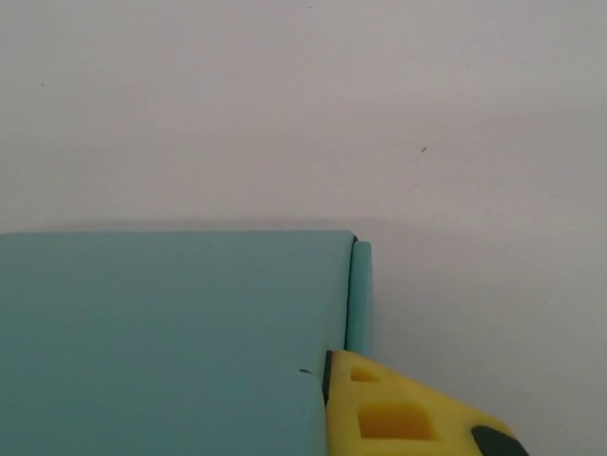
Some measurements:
For this image, is the camera closer to the surface at <598, 260> or not, when compared with the surface at <231, 177>? -> Yep
Based on this photo, what's the distance between the surface at <549, 370> and the surface at <231, 177>? -> Best guess: 17.3 cm.
From where this photo was taken, how far away is the surface at <266, 226>? -> That's 22.4 cm.
